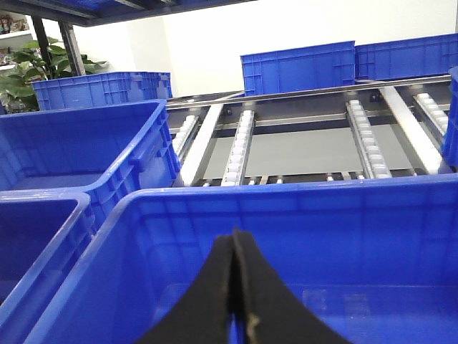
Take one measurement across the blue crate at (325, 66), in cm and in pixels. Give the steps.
Actual size ≈ 42.6 cm
Opposite edges: (243, 75), (354, 62)
Size in pixels = √((354 − 243)² + (75 − 62)²) = 112 px
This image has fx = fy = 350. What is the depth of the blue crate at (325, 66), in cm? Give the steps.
Depth = focal length × actual size / size in pixels = 350 × 42.6 / 112 = 133.1 cm
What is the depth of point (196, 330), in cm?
6.5
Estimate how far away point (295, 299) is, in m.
0.076
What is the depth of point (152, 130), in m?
0.647
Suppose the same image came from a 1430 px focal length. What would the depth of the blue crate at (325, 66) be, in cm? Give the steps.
Depth = focal length × actual size / size in pixels = 1430 × 42.6 / 112 = 543.9 cm
